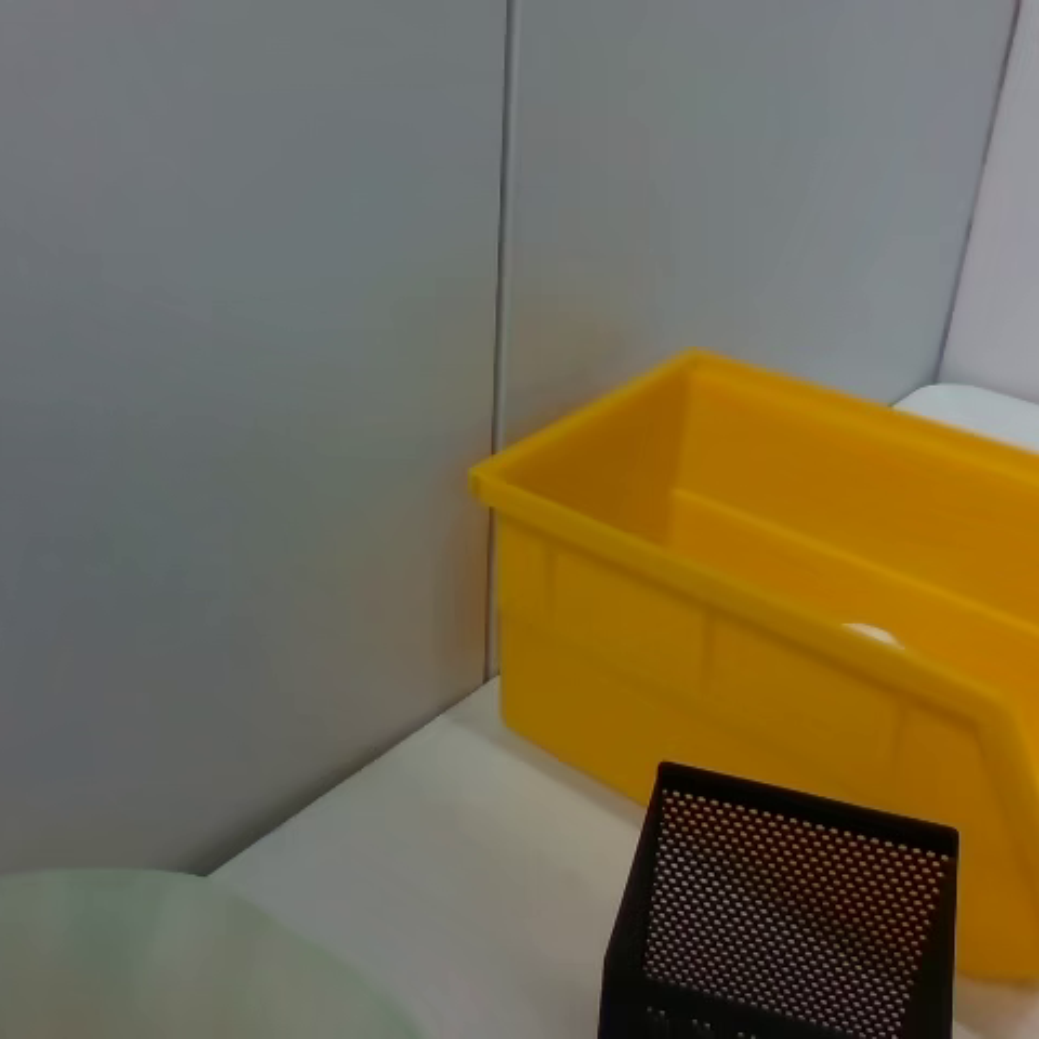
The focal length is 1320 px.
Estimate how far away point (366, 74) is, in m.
0.383
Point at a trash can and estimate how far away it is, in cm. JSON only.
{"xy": [741, 630], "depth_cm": 40.4}
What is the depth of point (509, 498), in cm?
44.7
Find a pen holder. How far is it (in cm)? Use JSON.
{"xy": [782, 912], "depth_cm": 35.4}
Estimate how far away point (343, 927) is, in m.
0.442
